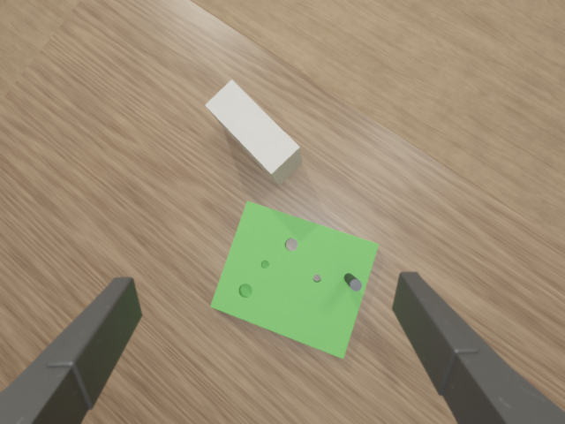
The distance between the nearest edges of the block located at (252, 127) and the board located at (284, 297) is 0.023m.
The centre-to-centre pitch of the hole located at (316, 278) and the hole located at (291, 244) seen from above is 0.036m.
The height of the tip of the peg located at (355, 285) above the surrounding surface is 0.044m.
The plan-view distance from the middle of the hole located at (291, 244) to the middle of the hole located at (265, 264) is 0.029m.
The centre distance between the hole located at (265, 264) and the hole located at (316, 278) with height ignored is 0.047m.
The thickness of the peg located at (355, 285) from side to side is 0.008m.
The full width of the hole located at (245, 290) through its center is 0.012m.
